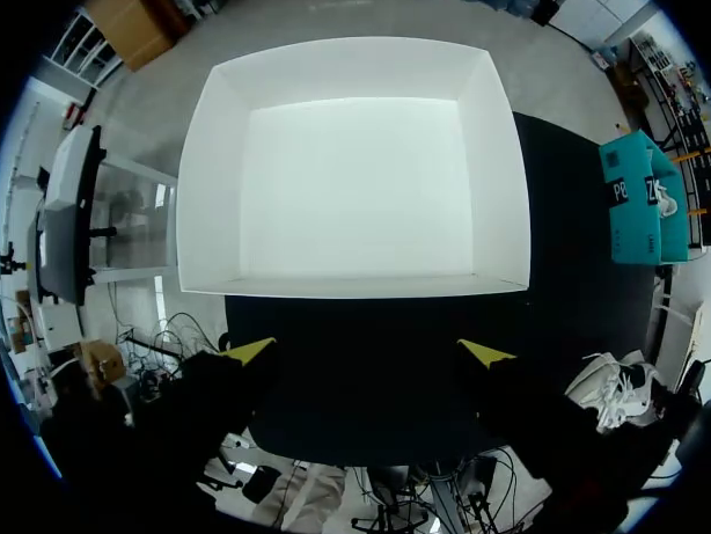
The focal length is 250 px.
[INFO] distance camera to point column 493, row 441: 362 millimeters.
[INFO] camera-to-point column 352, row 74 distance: 278 millimeters.
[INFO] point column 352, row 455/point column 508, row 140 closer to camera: Point column 508, row 140.
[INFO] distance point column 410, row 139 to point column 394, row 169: 59 millimeters.
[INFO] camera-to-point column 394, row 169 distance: 339 millimeters.
